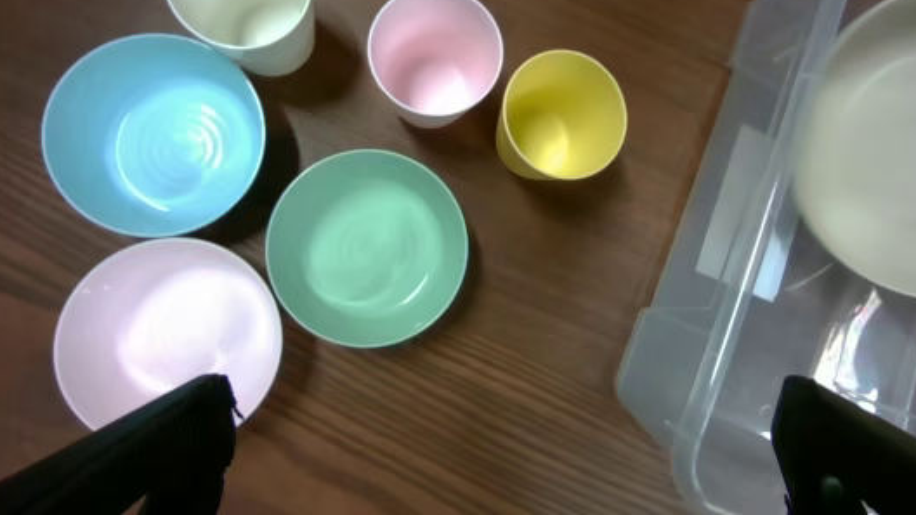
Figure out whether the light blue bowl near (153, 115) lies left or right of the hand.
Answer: left
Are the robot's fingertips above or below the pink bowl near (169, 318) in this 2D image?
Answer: Below
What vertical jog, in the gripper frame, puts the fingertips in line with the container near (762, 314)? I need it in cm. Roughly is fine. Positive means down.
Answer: 19
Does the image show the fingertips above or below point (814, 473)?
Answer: Above
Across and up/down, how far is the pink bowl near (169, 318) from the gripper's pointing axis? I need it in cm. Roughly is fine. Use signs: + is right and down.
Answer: (-21, 15)
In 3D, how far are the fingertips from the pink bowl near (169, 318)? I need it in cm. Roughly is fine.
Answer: 34
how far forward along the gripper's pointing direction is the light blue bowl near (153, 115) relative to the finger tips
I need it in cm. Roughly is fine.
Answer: 28
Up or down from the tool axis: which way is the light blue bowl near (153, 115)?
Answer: down
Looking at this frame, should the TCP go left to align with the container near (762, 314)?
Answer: No
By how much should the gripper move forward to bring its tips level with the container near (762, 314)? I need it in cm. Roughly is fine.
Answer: 28
